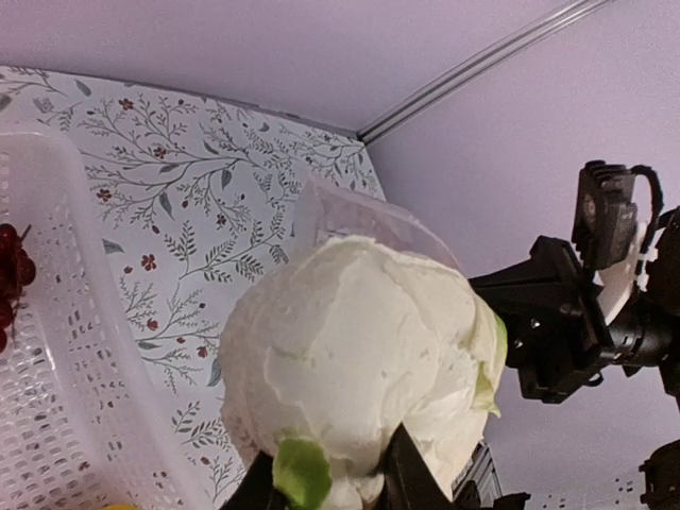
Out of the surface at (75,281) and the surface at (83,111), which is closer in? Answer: The surface at (75,281).
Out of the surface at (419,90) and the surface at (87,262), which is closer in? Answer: The surface at (87,262).
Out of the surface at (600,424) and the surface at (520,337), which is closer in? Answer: The surface at (520,337).
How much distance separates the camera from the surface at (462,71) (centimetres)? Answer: ~62.5 centimeters.
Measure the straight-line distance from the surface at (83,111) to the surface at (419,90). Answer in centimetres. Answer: ~60.3 centimeters.
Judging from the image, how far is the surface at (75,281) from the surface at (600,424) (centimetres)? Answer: ~82.5 centimeters.
